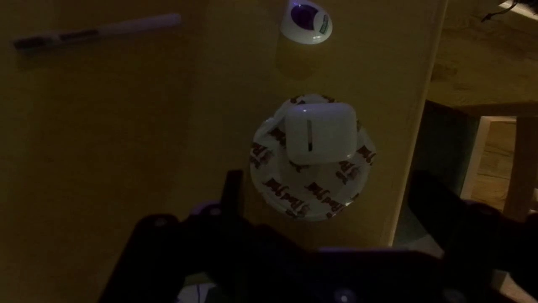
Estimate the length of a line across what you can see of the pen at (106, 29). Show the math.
True size ≈ 14.4 cm
Edges: (14, 45), (180, 17)
Size in the image = √((180 − 14)² + (45 − 17)²) = 168 px
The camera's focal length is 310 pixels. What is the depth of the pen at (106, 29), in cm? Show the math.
Distance = focal length × true size ÷ size in the image = 310 × 14.4 ÷ 168 = 26.6 cm
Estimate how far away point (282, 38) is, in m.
0.31
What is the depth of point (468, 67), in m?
1.29
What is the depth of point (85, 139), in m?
0.29
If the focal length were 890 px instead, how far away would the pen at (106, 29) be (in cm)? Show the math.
Distance = focal length × true size ÷ size in the image = 890 × 14.4 ÷ 168 = 76.3 cm
